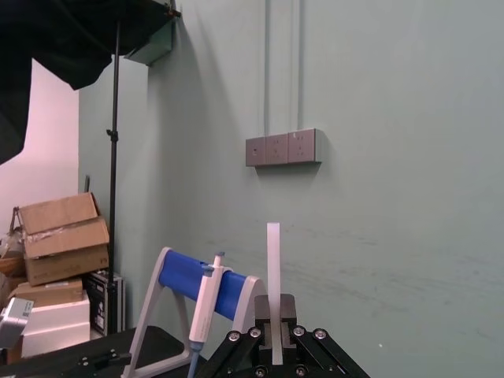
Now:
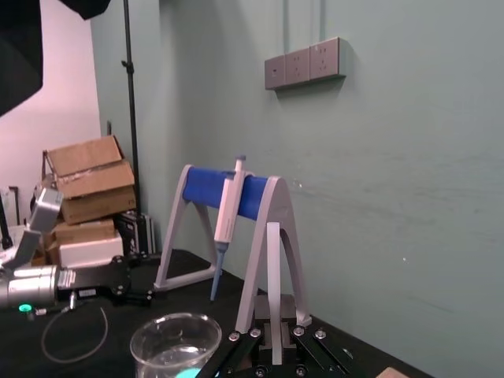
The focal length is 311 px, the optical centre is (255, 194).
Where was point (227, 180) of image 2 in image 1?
[205, 277]
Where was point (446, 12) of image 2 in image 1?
[408, 119]
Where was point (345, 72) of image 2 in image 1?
[321, 159]
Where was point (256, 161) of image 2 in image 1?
[235, 234]
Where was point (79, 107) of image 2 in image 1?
[58, 160]
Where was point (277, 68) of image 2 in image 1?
[257, 148]
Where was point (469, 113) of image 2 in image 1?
[434, 209]
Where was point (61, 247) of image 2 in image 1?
hidden
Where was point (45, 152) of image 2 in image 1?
[16, 208]
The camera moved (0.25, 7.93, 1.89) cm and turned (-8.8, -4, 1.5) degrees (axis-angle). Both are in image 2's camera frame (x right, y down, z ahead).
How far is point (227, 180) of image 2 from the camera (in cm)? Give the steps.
Same point in image 1: (205, 277)
Lens distortion: small
Without the rotation = (205, 277) rotated by (8.8, 4, -1.5) degrees = (230, 228)
Disparity in y = 228 - 180 = 48 px
Pixels from centre = 228 - 194 = 34 px
Depth = (focal length × move down - pixels from centre × move ahead) / disparity = (311 × 7.93 - 34 × 1.89) / 48 = (2466.23 - 64.26) / 48 = 2401.97 / 48 = 50.0 cm
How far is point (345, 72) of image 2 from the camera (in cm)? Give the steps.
Same point in image 1: (321, 159)
Lens distortion: small
Without the rotation = (321, 159) rotated by (8.8, 4, -1.5) degrees = (345, 106)
Disparity in y = 106 - 72 = 34 px
Pixels from centre = 106 - 194 = -88 px
Depth = (focal length × move down - pixels from centre × move ahead) / disparity = (311 × 7.93 - (-88) × 1.89) / 34 = (2466.23 - (-166.32)) / 34 = 2632.55 / 34 = 77.4 cm
